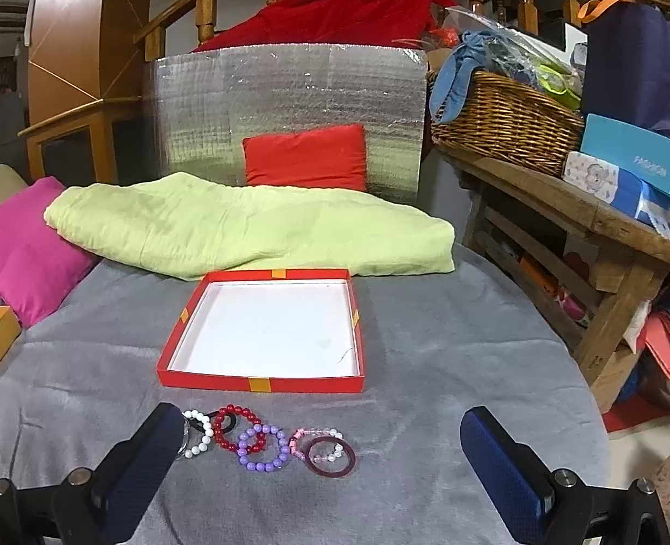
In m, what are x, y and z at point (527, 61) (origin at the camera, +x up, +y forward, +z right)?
(0.504, 0.563, 0.445)

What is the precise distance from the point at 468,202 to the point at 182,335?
1.15 m

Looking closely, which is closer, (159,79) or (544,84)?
(544,84)

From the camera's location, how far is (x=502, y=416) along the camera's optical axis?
0.36 m

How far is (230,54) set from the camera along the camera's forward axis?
3.066 ft

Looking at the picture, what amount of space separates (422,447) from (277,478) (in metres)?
0.16

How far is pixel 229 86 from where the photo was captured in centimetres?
99.9

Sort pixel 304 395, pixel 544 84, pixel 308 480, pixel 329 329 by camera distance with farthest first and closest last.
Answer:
pixel 544 84 → pixel 329 329 → pixel 304 395 → pixel 308 480

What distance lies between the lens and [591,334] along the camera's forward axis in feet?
1.83

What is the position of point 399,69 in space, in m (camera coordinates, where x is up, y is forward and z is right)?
(0.692, 0.966, 0.220)

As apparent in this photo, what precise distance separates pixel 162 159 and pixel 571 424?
1412 mm

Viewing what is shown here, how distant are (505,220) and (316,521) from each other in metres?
1.09

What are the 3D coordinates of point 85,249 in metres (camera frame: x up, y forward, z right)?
(0.068, 0.586, -0.548)

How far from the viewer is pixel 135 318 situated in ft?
1.68

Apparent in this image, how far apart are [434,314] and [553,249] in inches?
22.93

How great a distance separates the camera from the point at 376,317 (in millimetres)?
543

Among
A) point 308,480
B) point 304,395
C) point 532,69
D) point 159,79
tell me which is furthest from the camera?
point 159,79

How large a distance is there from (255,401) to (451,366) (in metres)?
0.28

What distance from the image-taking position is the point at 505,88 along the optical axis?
627 millimetres

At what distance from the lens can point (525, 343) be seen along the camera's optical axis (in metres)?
0.50

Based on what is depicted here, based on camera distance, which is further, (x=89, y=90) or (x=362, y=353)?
(x=89, y=90)

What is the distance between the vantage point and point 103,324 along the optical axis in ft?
1.60

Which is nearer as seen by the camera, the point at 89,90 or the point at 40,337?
the point at 40,337
